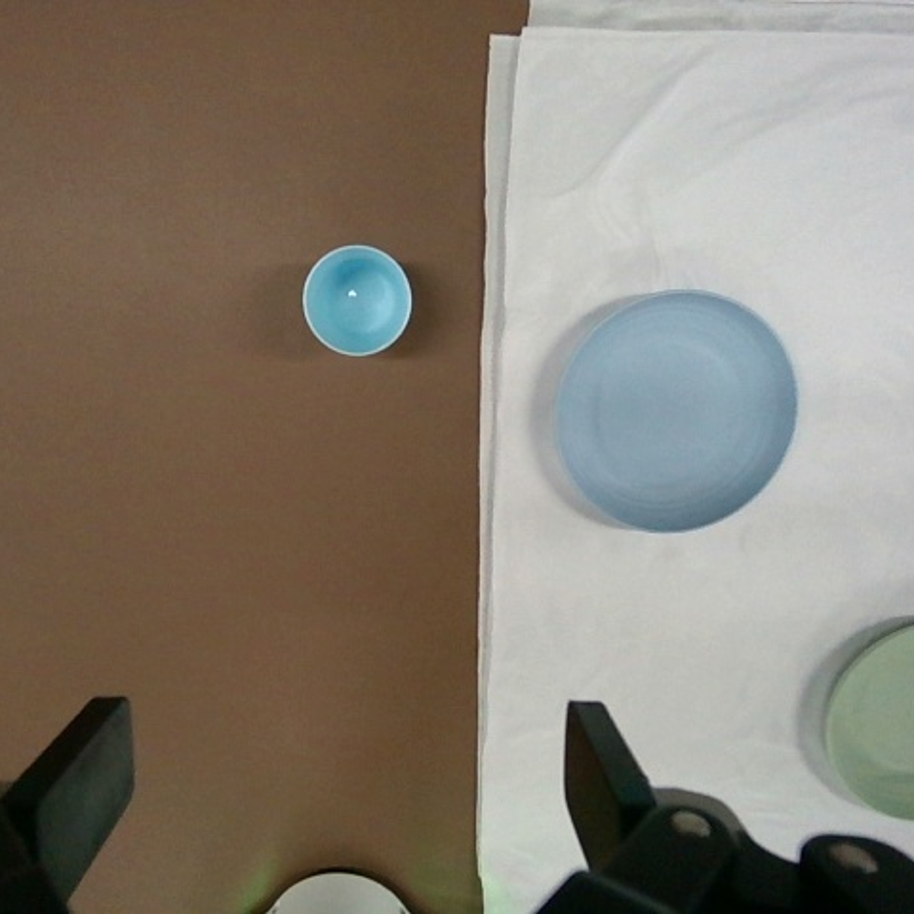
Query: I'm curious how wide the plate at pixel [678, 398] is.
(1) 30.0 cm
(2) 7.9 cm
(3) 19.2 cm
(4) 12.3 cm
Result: (3)
